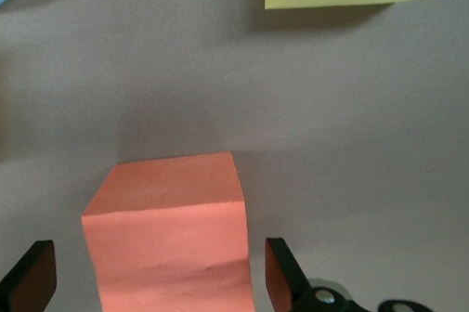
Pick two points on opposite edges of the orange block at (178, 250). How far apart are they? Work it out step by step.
True size ≈ 5.8 cm
Edges: (92, 259), (248, 243)
Apparent size = sqrt((248 - 92)^2 + (259 - 243)^2) = 157 px
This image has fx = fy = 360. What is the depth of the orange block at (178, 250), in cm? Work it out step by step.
Depth = focal length * true size / apparent size = 360 * 5.8 / 157 = 13.3 cm
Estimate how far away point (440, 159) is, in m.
0.18
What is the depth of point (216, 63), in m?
0.18
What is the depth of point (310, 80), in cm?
17.9
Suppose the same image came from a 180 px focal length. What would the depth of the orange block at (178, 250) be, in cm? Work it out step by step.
Depth = focal length * true size / apparent size = 180 * 5.8 / 157 = 6.6 cm
